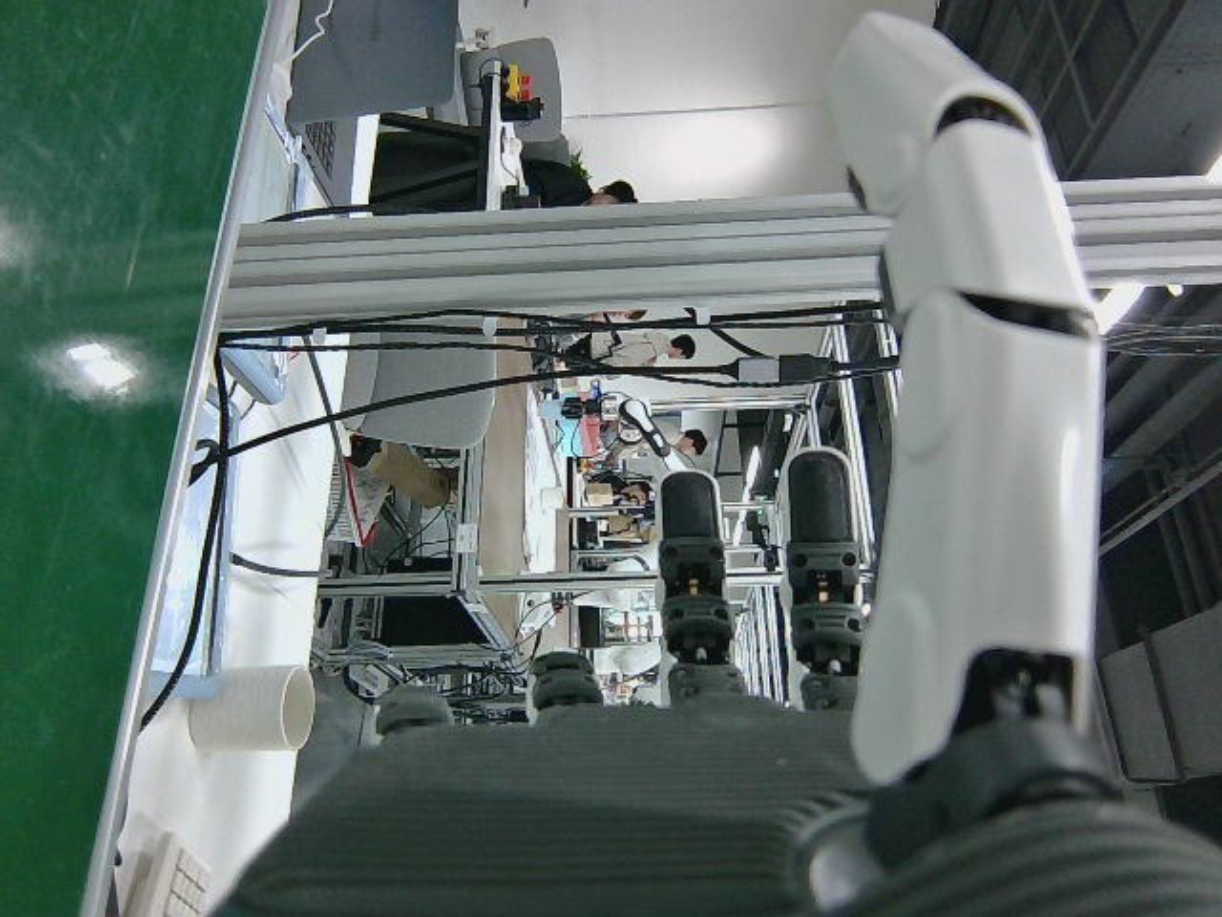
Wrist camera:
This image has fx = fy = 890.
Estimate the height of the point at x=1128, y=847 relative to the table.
7.7 in
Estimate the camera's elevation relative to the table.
6.2 in
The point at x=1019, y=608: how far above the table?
7.6 in
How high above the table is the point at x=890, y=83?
7.5 in
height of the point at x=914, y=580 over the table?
7.3 in
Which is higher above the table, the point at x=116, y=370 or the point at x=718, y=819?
the point at x=718, y=819
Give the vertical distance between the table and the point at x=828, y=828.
6.9 in
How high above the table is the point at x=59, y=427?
0.0 in
